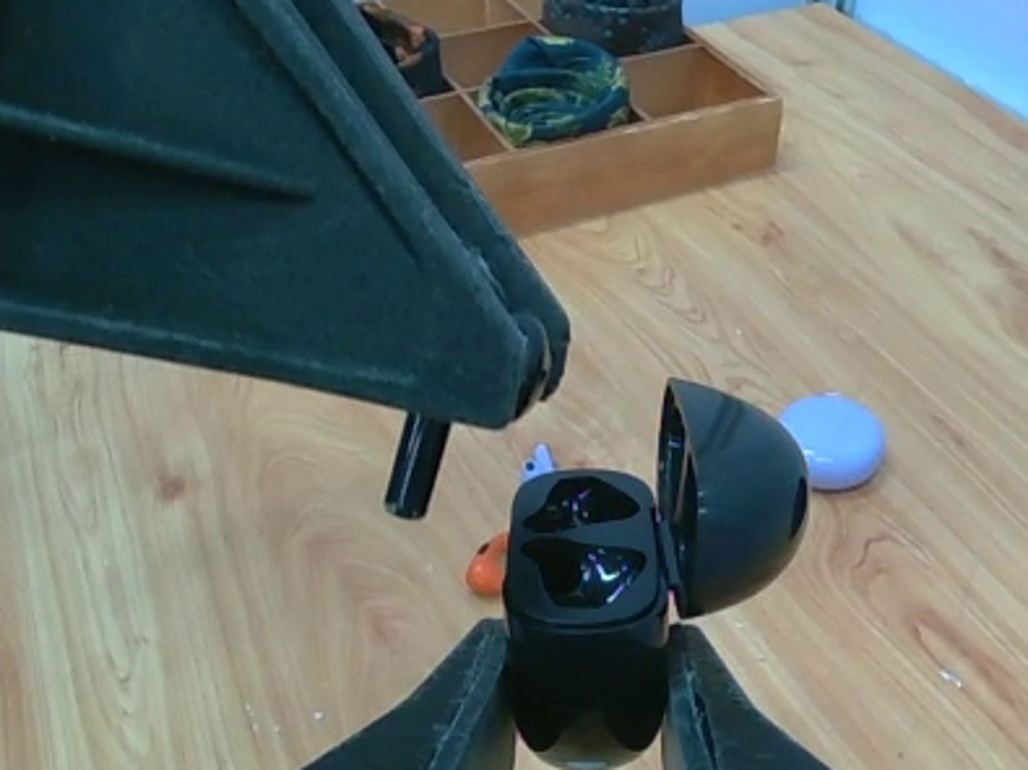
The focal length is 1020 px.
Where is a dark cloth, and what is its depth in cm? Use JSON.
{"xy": [558, 87], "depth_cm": 60.0}
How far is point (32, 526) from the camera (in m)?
0.419
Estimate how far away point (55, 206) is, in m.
0.121
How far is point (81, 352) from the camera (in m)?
0.501
